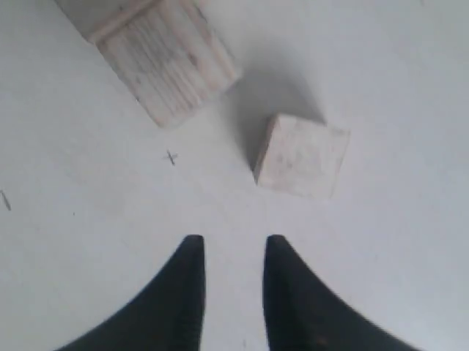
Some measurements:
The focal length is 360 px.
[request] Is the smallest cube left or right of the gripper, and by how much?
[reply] right: 34 mm
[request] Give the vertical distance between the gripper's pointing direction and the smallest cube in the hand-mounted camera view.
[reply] up: 13 mm
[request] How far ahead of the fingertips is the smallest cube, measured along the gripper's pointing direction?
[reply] 69 mm
